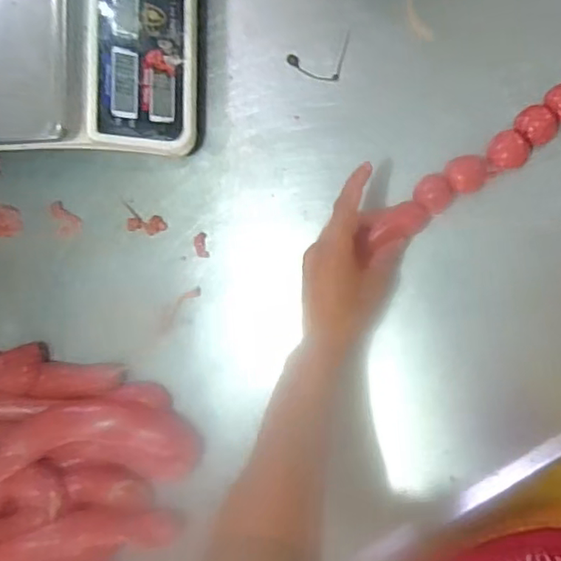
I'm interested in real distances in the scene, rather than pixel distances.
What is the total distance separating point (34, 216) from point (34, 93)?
150mm

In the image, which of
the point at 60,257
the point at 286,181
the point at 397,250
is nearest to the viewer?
the point at 397,250

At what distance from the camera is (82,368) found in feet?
2.058

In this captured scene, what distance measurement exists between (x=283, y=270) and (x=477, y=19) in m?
0.311

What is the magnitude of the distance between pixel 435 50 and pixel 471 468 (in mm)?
411

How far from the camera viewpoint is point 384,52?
54.7 centimetres

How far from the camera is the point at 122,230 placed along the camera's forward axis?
0.620 meters

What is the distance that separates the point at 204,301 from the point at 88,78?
23.2 centimetres

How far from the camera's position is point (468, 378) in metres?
0.546

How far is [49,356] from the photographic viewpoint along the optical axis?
633mm

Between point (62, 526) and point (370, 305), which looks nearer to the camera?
point (370, 305)

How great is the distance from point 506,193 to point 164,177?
0.342 meters

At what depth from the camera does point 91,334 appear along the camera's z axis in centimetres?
62.6

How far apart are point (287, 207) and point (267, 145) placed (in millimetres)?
67

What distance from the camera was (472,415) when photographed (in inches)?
21.58

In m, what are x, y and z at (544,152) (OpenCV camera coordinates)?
(0.248, -0.120, 0.502)

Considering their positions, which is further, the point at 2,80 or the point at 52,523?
the point at 52,523

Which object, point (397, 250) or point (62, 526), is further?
point (62, 526)

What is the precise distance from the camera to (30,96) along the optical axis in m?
0.539

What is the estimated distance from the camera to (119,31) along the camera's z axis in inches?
21.22

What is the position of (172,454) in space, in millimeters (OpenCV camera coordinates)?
(-103, 172, 604)

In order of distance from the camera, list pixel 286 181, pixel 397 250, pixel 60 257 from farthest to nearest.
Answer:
pixel 60 257, pixel 286 181, pixel 397 250

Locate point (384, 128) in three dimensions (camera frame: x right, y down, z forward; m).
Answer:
(0.105, -0.153, 0.554)
